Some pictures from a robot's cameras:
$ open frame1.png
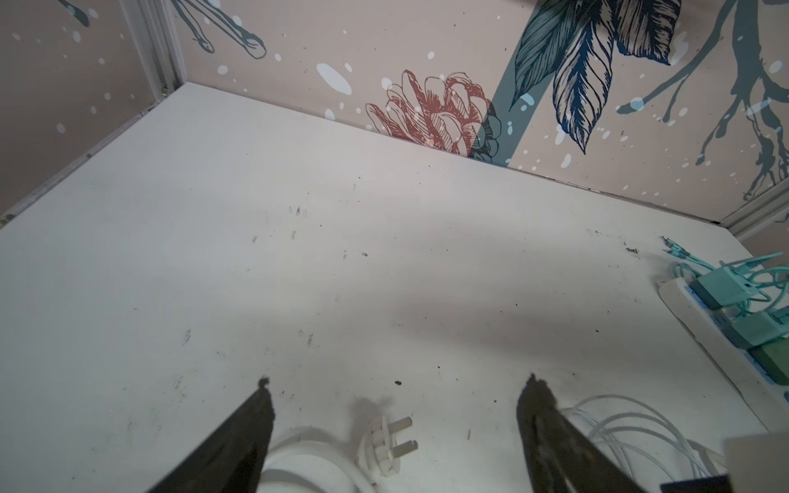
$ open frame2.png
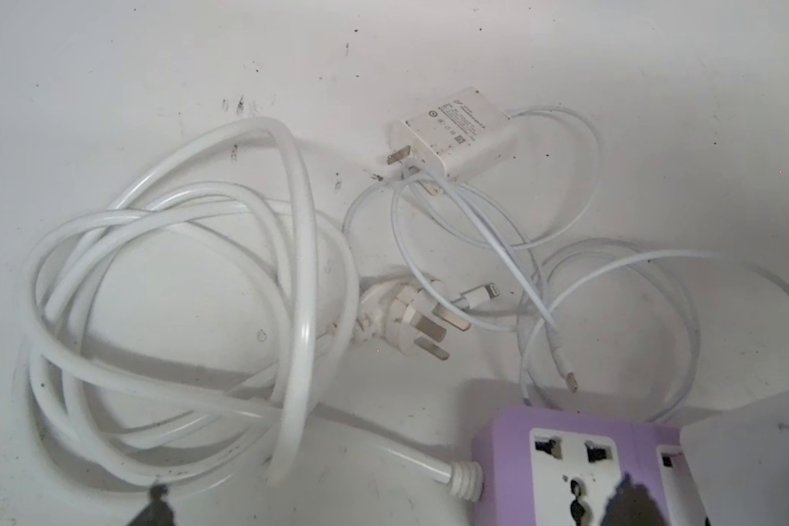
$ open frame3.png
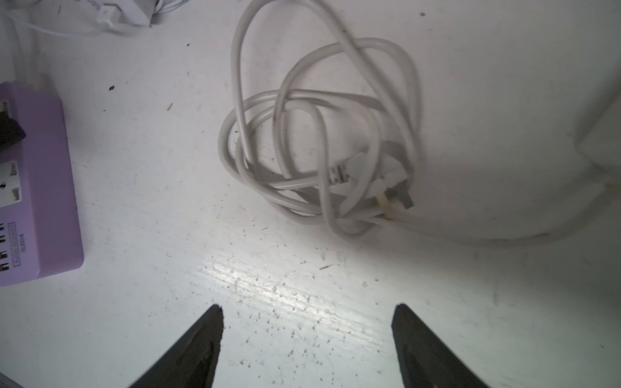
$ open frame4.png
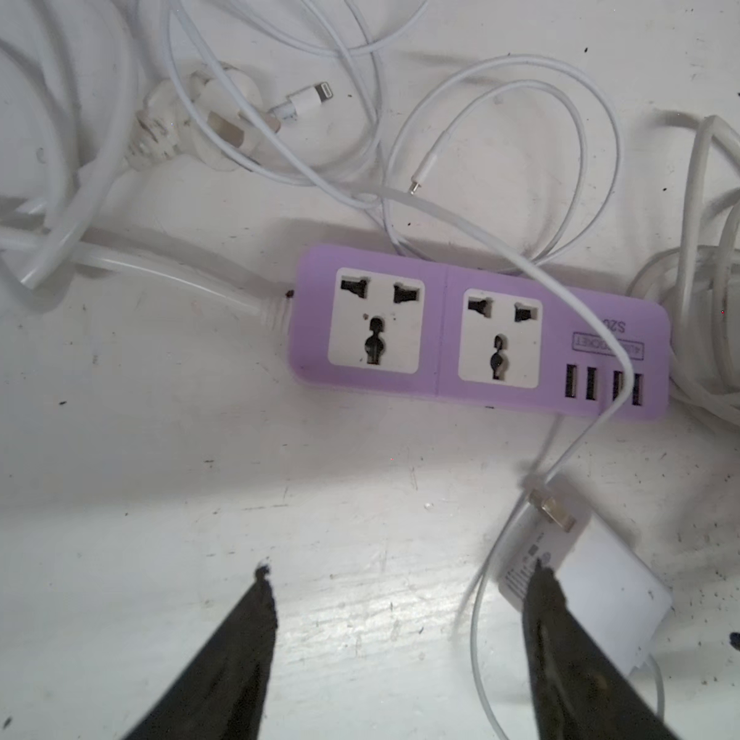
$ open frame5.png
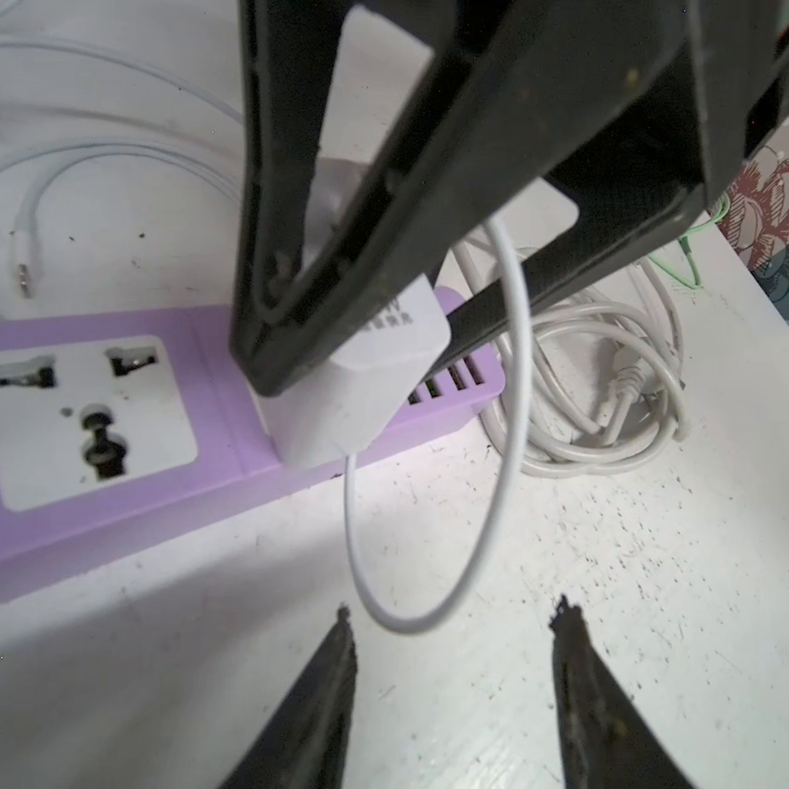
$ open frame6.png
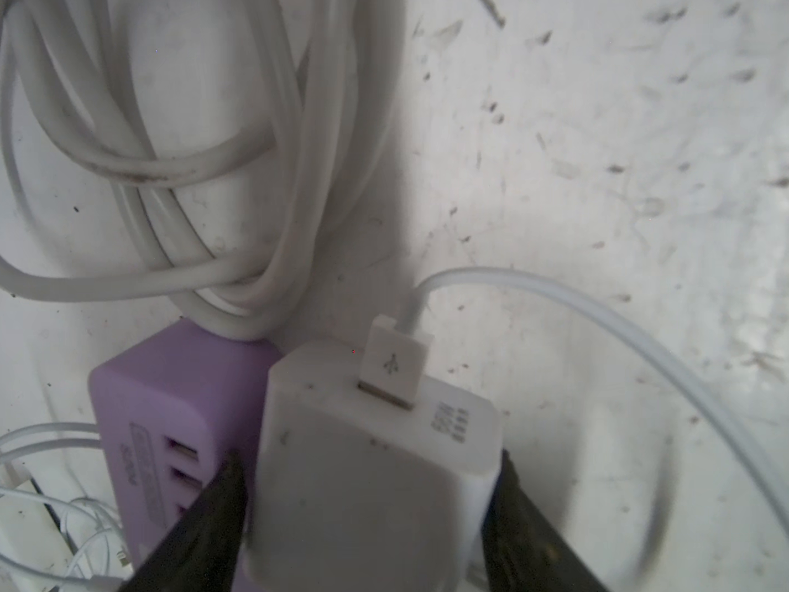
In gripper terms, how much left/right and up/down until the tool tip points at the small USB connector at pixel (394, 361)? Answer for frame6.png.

Approximately 0.3 in right and 1.4 in up.

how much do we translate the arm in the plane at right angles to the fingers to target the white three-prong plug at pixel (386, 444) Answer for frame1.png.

Shift 0.1 in left and 5.2 in down.

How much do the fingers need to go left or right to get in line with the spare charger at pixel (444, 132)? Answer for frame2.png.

I'd say 1.5 in right.

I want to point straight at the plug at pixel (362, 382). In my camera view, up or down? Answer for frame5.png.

Direction: up.

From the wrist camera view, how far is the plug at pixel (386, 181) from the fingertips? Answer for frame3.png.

That's about 3.4 in.

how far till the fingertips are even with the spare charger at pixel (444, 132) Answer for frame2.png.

I'd say 8.4 in.

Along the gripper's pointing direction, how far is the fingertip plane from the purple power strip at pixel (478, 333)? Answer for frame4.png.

Approximately 3.5 in.

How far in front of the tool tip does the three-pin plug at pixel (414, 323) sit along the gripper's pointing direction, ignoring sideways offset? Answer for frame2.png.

Close to 4.8 in.

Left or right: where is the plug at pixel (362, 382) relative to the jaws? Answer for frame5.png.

It's left for the plug at pixel (362, 382).

